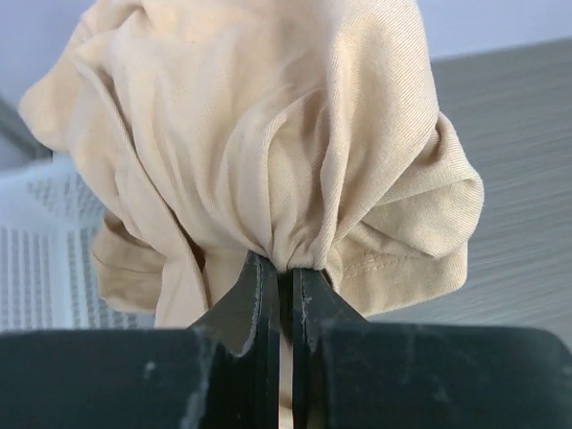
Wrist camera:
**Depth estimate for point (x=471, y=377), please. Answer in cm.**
About 3.2 cm

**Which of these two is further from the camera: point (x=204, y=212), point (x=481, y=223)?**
Point (x=481, y=223)

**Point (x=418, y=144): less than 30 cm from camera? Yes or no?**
Yes

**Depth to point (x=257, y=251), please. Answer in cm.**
About 12.6 cm

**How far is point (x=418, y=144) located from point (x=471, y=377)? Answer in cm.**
About 9.2 cm

